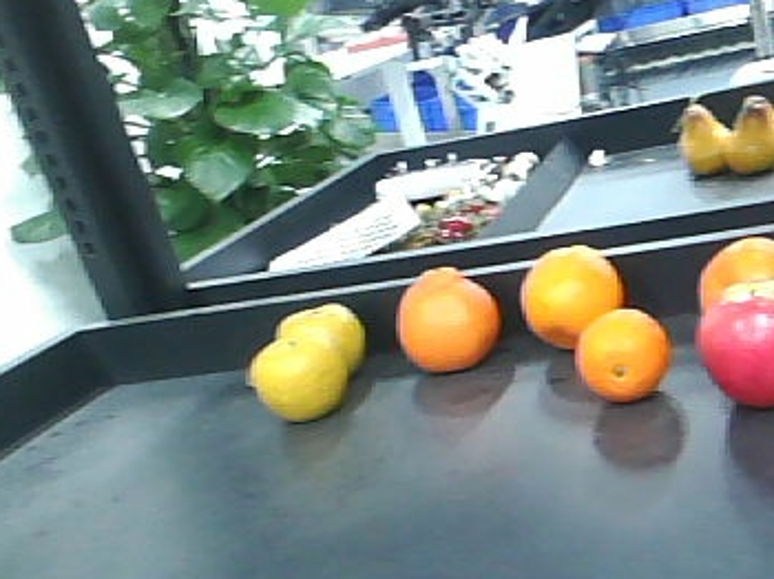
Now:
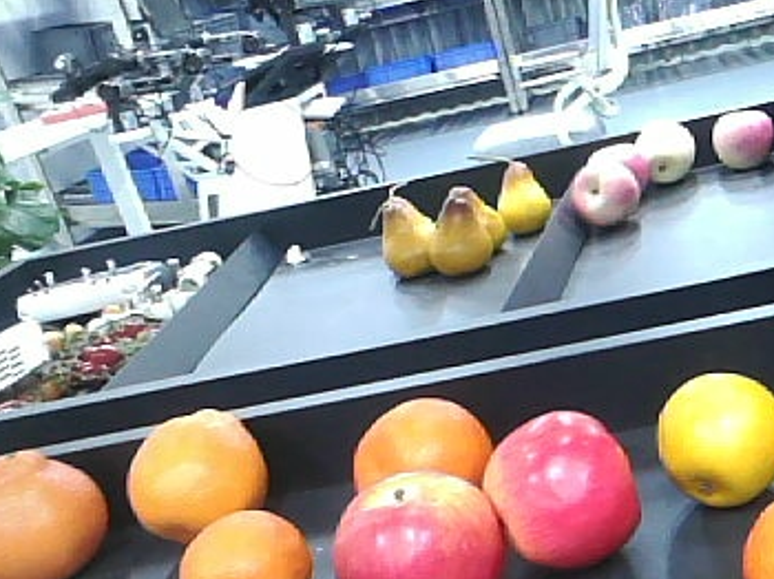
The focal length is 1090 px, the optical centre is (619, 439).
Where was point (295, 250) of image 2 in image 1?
[598, 154]
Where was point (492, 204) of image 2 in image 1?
out of view
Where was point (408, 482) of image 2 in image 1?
[756, 286]
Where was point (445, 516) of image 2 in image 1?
out of view
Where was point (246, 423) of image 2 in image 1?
[607, 258]
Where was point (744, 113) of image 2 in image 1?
out of view
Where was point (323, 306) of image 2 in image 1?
[631, 195]
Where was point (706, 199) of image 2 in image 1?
out of view
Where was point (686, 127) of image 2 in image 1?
out of view
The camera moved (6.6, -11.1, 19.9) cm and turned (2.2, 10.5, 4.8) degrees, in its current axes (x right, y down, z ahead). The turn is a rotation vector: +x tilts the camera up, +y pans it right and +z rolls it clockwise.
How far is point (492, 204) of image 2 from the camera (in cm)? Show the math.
In image 1: out of view, so can't triangulate
Estimated depth ≈ 155.0 cm
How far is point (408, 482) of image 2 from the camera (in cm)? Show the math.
In image 1: (756, 286)
Lens distortion: small
Corrected for the turn = (756, 286) rotated by (-2.2, -10.5, -4.8) degrees = (544, 327)
Disparity in y = 327 - 482 = -155 px
Pixels from centre = 327 - 439 = -112 px
Depth = (focal length × move down - pixels from centre × move ahead) / disparity = (1090 × (-11.1) - (-112) × 19.9) / (-155) = (-12099 - (-2228.8)) / (-155) = -9870.2 / (-155) = 63.7 cm
